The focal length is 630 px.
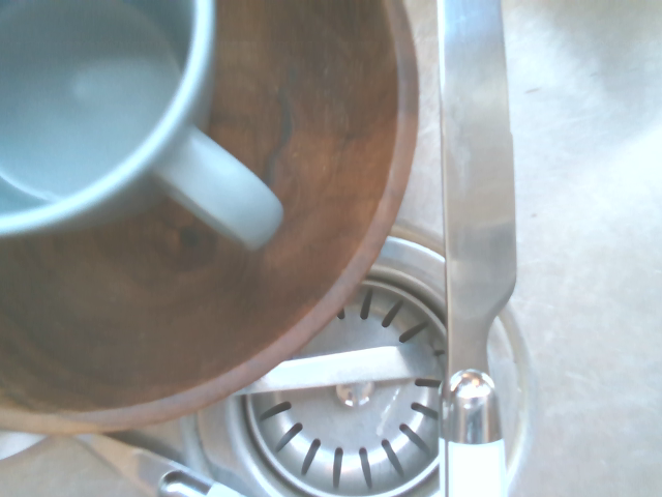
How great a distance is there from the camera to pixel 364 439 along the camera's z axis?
22.8 cm

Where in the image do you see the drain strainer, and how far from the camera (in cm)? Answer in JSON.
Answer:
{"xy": [347, 415], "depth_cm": 22.9}

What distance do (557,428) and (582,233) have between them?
0.223 ft

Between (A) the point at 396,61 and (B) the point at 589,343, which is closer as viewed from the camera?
(A) the point at 396,61

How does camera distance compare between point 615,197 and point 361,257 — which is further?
point 615,197

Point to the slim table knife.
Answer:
(481, 249)

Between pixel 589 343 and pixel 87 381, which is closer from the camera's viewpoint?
pixel 87 381

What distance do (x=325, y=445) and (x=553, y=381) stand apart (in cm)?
8.4

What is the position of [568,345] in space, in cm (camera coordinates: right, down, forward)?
(8.2, 3.5, 21.9)

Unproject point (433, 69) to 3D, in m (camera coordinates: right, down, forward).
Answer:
(0.036, -0.061, 0.220)

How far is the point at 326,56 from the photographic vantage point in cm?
19.7

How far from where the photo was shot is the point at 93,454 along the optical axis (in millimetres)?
211

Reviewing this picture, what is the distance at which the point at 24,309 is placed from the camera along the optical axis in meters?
0.184

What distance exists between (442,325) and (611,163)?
0.272ft

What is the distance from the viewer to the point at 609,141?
22.4 cm

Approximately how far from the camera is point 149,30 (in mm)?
190

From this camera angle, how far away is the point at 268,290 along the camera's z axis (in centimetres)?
19.0

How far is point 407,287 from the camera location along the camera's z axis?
225mm

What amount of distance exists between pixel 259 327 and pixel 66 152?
7.7cm
